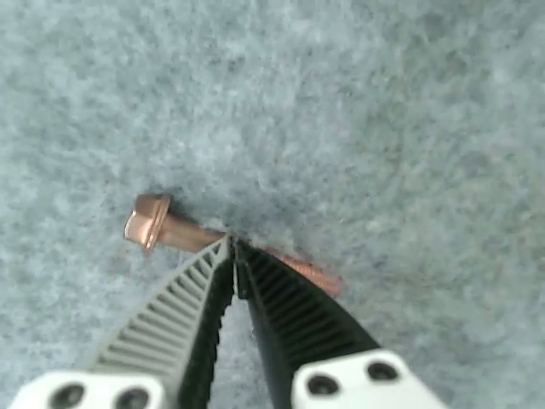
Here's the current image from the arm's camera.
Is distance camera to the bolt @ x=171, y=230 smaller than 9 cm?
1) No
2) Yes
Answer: 1)
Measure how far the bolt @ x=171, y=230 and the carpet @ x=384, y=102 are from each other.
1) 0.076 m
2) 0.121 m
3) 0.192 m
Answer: 1)
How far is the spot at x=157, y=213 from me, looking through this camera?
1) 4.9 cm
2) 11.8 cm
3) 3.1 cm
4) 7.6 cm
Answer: 2)
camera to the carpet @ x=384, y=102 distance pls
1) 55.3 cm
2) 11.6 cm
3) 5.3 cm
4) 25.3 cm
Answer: 2)
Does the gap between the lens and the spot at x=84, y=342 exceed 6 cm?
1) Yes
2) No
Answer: 1)
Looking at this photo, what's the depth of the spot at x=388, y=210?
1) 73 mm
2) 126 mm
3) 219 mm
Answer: 2)
